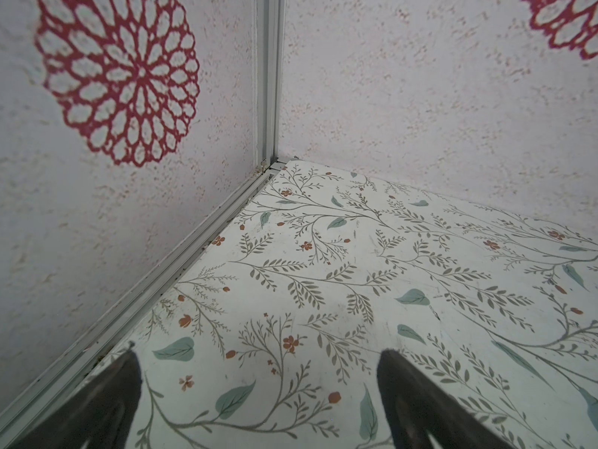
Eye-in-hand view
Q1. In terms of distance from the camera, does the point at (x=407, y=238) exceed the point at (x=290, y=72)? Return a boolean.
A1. False

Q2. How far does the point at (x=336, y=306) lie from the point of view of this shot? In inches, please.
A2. About 9 inches.

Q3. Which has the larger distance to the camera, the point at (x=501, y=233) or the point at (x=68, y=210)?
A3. The point at (x=501, y=233).

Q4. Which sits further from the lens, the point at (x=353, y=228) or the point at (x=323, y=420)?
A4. The point at (x=353, y=228).

